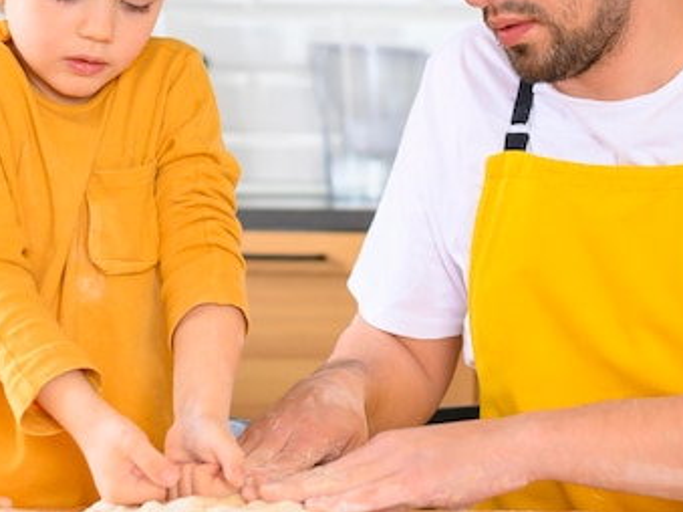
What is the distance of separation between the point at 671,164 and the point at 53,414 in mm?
692

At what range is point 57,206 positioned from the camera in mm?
1766

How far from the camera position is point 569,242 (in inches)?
69.3

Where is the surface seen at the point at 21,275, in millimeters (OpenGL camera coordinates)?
(-310, -19, -1633)

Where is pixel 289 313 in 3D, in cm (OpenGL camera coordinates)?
(-9, -10, -291)

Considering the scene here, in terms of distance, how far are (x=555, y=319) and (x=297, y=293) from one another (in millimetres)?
1178

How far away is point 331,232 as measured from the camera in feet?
9.55

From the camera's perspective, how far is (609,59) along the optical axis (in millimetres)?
1838

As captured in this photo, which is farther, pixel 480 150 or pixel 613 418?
pixel 480 150

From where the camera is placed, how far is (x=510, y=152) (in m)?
1.82

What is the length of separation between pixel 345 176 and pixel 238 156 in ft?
0.87

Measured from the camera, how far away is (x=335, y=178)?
11.0 feet

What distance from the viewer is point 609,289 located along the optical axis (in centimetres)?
174

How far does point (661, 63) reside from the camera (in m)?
1.83

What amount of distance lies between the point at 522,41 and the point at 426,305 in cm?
34

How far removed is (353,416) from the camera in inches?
66.7

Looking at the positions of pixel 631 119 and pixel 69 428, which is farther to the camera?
pixel 631 119

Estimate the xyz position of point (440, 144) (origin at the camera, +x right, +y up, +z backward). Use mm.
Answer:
(113, 128, -1935)

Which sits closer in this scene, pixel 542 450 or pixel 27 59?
pixel 542 450

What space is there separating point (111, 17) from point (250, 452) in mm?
446

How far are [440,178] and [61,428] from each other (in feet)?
1.84
